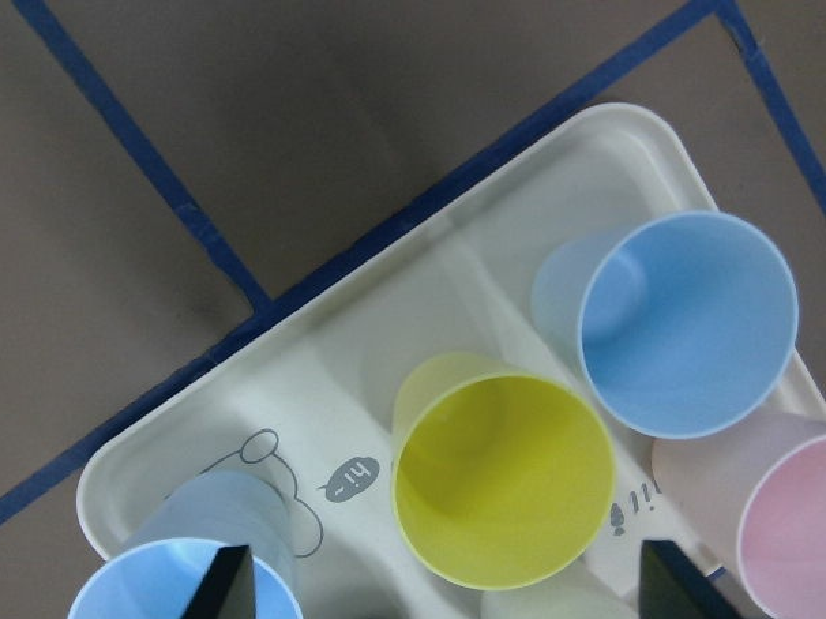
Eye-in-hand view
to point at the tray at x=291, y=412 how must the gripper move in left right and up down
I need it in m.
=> left 0.059 meters; up 0.008 meters
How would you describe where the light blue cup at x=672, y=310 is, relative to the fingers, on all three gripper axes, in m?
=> right 0.101 meters; up 0.054 meters; forward 0.106 meters
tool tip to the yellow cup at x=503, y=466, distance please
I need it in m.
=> 0.111 meters
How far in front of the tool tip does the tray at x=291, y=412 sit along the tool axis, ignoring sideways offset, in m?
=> 0.120 meters
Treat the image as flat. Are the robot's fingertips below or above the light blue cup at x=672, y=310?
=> below
